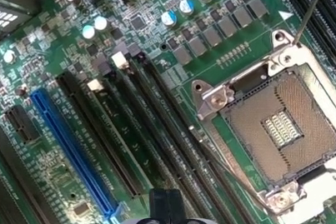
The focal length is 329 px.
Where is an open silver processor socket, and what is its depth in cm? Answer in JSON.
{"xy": [285, 125], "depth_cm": 19.7}
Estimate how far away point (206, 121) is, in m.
0.203
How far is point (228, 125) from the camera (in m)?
0.199
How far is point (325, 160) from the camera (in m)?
0.191
